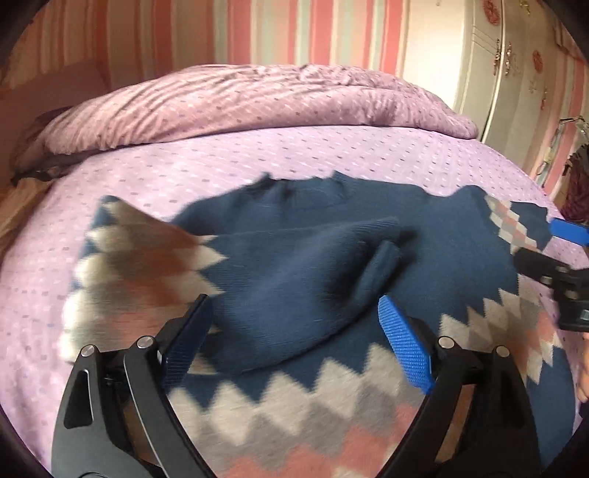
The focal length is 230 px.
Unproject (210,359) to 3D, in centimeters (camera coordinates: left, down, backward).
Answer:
(6.6, 9.8, -15.3)

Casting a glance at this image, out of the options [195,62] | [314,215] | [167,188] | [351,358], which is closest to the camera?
[351,358]

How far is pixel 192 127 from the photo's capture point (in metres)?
0.522

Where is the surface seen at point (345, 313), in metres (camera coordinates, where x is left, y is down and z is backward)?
(-0.044, 0.066, -0.183)

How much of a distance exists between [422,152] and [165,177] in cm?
62.5

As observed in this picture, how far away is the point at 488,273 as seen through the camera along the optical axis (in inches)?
8.98

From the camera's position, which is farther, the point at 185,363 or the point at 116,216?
the point at 116,216

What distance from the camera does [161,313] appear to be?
15.6 centimetres

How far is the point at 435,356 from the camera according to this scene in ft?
0.200

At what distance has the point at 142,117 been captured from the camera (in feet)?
1.548

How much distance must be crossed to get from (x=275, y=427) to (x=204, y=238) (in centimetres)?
20.8

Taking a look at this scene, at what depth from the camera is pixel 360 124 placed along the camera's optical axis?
2.091 feet

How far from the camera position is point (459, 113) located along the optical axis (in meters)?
0.927

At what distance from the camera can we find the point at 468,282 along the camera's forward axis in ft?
0.721

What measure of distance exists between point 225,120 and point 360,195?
421 millimetres

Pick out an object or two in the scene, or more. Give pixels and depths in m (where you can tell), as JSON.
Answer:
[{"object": "lilac bedsheet", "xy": [258, 154], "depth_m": 0.443}, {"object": "navy sweater", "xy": [295, 257], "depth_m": 0.228}, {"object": "rumpled duvet", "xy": [239, 99], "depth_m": 0.522}, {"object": "white wardrobe", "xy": [497, 74]}]

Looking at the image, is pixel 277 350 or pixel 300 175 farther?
pixel 300 175

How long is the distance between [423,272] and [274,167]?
0.994 ft
